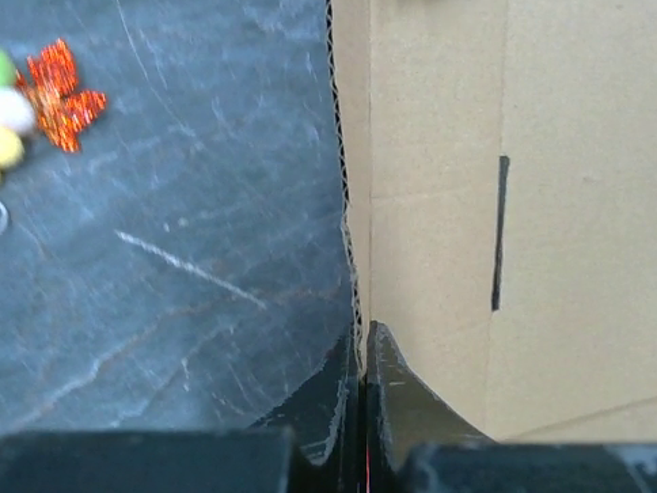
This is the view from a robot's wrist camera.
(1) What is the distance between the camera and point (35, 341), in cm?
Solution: Approximately 21 centimetres.
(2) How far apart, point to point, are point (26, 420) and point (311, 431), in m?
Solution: Approximately 0.16 metres.
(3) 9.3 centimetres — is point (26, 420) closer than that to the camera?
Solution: No.
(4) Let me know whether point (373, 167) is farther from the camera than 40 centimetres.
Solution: No.
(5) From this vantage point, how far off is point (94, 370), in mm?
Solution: Approximately 206 millimetres.
